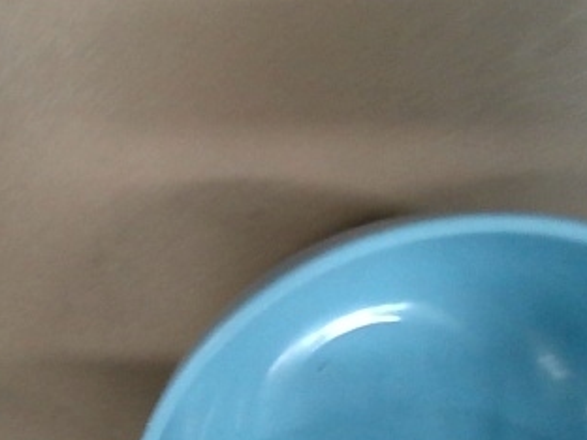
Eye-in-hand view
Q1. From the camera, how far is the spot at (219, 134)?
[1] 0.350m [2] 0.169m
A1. 2

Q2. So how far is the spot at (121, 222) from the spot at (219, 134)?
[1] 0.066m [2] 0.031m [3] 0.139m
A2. 2

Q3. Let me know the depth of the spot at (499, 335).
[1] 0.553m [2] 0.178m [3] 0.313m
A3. 2

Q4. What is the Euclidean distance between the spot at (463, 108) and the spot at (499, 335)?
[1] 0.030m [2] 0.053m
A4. 2

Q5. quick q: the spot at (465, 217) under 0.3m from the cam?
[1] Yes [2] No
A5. 1

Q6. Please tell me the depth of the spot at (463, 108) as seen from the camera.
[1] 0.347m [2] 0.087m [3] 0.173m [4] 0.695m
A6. 3

